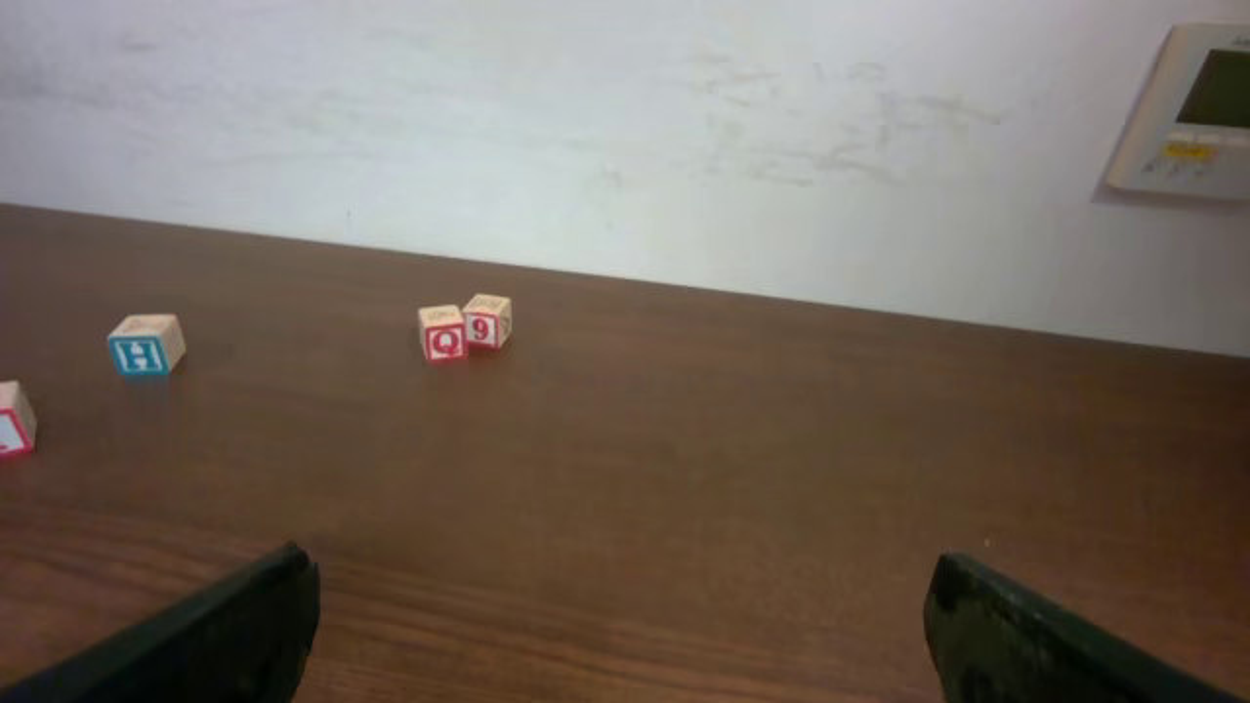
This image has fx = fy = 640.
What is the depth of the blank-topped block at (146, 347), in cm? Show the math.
Real span ≈ 3.9 cm
Opposite edges: (146, 315), (146, 373)
Apparent span = 373 - 315 = 58 px
Distance = focal length * real span / apparent span = 640 * 3.9 / 58 = 43.0 cm
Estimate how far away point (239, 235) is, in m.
0.646
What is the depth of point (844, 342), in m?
0.547
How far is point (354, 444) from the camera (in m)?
0.379
